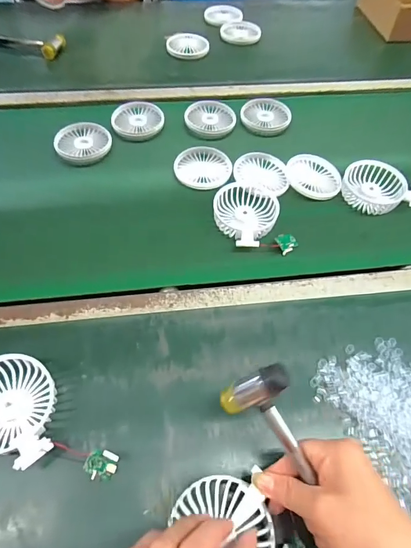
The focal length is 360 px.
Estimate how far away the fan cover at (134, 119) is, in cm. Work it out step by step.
Edge pixels: (110, 121), (164, 121)
Physical span ~ 9.3 cm
Apparent span = 164 - 110 = 54 px
Depth = focal length * physical span / apparent span = 360 * 9.3 / 54 = 62.0 cm
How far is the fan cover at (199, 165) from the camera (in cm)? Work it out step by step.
Edge pixels: (173, 168), (232, 168)
Physical span ~ 9.2 cm
Apparent span = 232 - 173 = 59 px
Depth = focal length * physical span / apparent span = 360 * 9.2 / 59 = 56.1 cm
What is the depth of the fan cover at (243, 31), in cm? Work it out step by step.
Edge pixels: (219, 32), (261, 32)
Physical span ~ 9.2 cm
Apparent span = 261 - 219 = 42 px
Depth = focal length * physical span / apparent span = 360 * 9.2 / 42 = 78.9 cm
